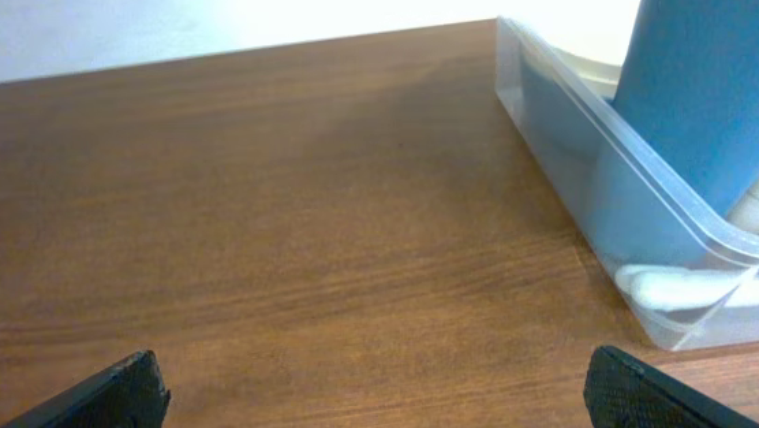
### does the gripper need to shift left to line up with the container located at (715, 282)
No.

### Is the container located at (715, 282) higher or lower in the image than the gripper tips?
In the image, the container located at (715, 282) appears higher than the gripper tips.

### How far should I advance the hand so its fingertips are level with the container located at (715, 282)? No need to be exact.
Estimated 9 cm.

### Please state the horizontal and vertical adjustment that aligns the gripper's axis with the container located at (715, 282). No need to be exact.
Move the gripper 15 cm to the right and 4 cm down.

